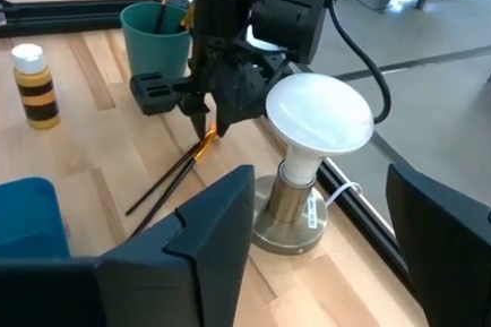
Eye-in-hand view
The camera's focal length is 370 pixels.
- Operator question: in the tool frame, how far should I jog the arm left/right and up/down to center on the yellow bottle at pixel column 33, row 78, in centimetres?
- Left: 29.3 centimeters, down: 4.0 centimeters
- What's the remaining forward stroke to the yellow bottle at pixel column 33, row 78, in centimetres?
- About 28.8 centimeters
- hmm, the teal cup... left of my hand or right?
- Left
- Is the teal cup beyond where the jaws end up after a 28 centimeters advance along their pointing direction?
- Yes
